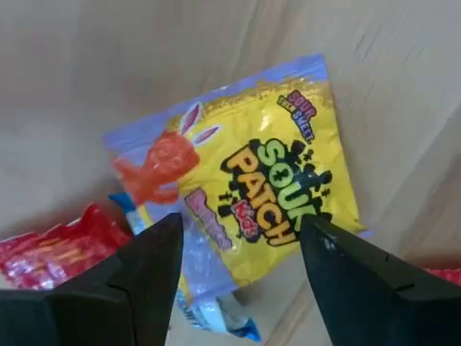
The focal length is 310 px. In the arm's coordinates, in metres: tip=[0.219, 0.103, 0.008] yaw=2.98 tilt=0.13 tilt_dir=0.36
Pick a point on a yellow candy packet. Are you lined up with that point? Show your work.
Yellow candy packet: pixel (278, 192)
Going straight down, the gripper lands at: (245, 229)
Gap right in the picture ~ 0.011 m
Gap up in the picture ~ 0.013 m
Picture right, in the arm's axes = (cos(yaw), sin(yaw)) = (cos(2.98), sin(2.98)) = (-0.987, 0.161)
Picture up, in the arm's axes = (-sin(yaw), cos(yaw)) = (-0.161, -0.987)
Move = gap right * picture right + gap up * picture up = 0.011 * (-0.987, 0.161) + 0.013 * (-0.161, -0.987) = (-0.013, -0.011) m
New position = tip + move = (0.219, 0.103) + (-0.013, -0.011) = (0.206, 0.092) m
Distance to move = sqrt((-0.013)**2 + (-0.011)**2) = 0.017 m
Lined up (within 0.02 m)? 0.017 < 0.02, so yes
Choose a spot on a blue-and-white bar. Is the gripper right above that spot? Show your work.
Blue-and-white bar: pixel (206, 312)
Going straight down, the gripper lands at: (245, 229)
Gap right in the picture ~ -0.015 m
Gap up in the picture ~ -0.040 m
Picture right, in the arm's axes = (cos(yaw), sin(yaw)) = (cos(2.98), sin(2.98)) = (-0.987, 0.161)
Picture up, in the arm's axes = (-sin(yaw), cos(yaw)) = (-0.161, -0.987)
Move = gap right * picture right + gap up * picture up = -0.015 * (-0.987, 0.161) + (-0.040) * (-0.161, -0.987) = (0.021, 0.037) m
New position = tip + move = (0.219, 0.103) + (0.021, 0.037) = (0.240, 0.140) m
Distance to move = sqrt(0.021**2 + 0.037**2) = 0.043 m
Lined up (within 0.02 m)? 0.043 >= 0.02, so no
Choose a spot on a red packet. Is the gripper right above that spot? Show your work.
Red packet: pixel (52, 255)
Going straight down, the gripper lands at: (245, 229)
Gap right in the picture ~ -0.085 m
Gap up in the picture ~ -0.026 m
Picture right, in the arm's axes = (cos(yaw), sin(yaw)) = (cos(2.98), sin(2.98)) = (-0.987, 0.161)
Picture up, in the arm's axes = (-sin(yaw), cos(yaw)) = (-0.161, -0.987)
Move = gap right * picture right + gap up * picture up = -0.085 * (-0.987, 0.161) + (-0.026) * (-0.161, -0.987) = (0.088, 0.012) m
New position = tip + move = (0.219, 0.103) + (0.088, 0.012) = (0.307, 0.115) m
Distance to move = sqrt(0.088**2 + 0.012**2) = 0.089 m
Lined up (within 0.02 m)? 0.089 >= 0.02, so no
